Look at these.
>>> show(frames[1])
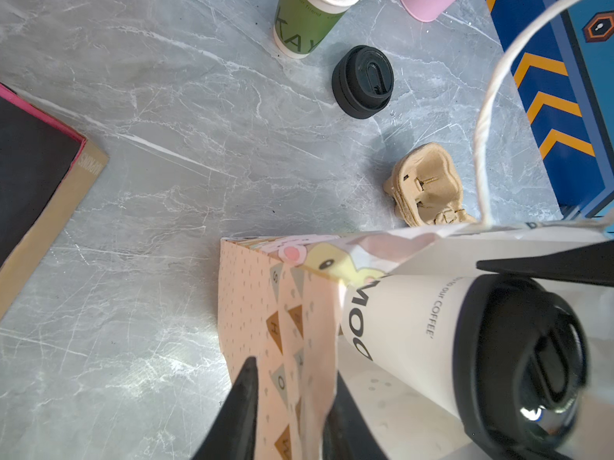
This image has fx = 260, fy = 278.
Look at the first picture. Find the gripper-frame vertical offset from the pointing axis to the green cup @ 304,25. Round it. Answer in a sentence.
Nudge it 6 inches up.
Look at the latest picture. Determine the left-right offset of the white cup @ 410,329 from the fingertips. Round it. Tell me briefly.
Just about 3 inches right.
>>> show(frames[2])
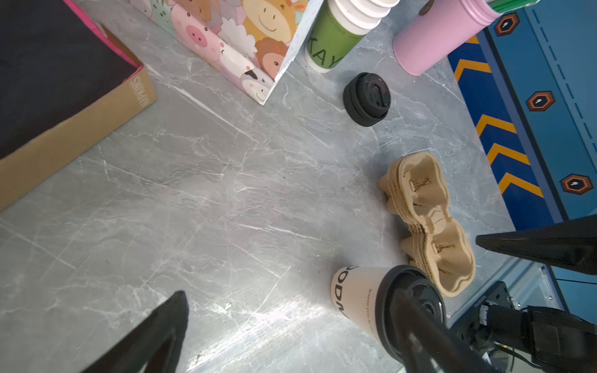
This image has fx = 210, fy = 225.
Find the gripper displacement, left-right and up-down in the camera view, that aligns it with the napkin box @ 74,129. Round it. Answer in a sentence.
Slide 8 inches left and 2 inches up.
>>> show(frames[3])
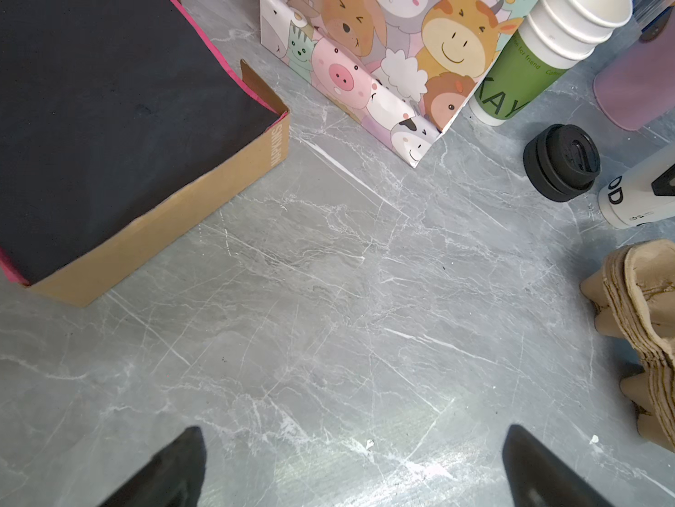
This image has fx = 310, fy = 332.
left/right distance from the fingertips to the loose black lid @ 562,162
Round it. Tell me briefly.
Something like 10 inches right.
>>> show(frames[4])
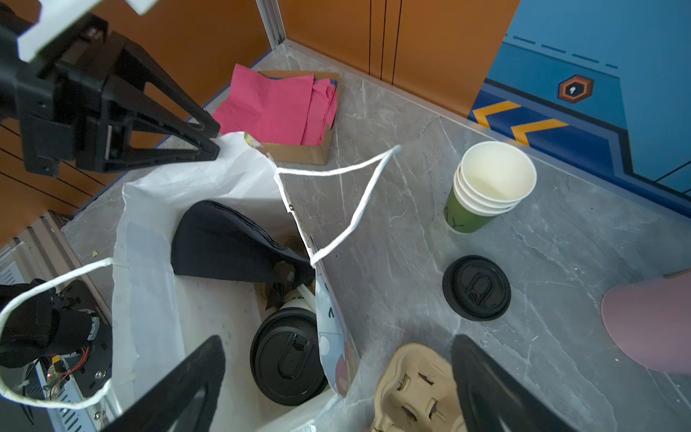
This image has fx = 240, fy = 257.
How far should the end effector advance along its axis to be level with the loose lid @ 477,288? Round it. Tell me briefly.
About 8 inches along the axis.
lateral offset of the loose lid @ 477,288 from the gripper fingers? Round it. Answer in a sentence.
It comes to 8 inches right.
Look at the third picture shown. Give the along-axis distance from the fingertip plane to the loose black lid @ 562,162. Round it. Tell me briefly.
Something like 12 inches.
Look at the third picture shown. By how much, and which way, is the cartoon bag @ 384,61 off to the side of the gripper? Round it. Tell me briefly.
1 inch right or so.
